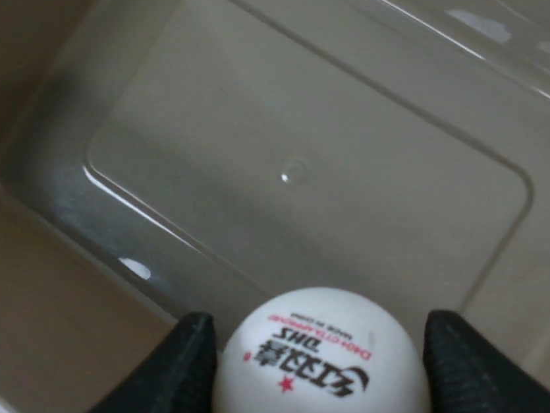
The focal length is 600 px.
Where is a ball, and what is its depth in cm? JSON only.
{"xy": [319, 366], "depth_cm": 9.3}
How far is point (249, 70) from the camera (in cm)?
25.7
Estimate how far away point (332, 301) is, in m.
0.10
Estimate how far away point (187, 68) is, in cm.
26.2
